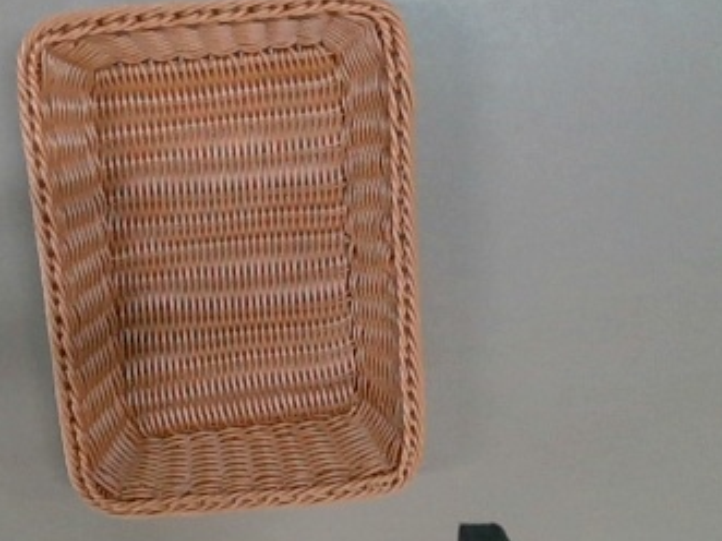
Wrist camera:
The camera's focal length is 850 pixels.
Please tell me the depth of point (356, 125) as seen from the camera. Roughly 56.7 centimetres
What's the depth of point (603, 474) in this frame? Roughly 68.0 centimetres
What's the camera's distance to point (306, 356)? Roughly 62.2 centimetres
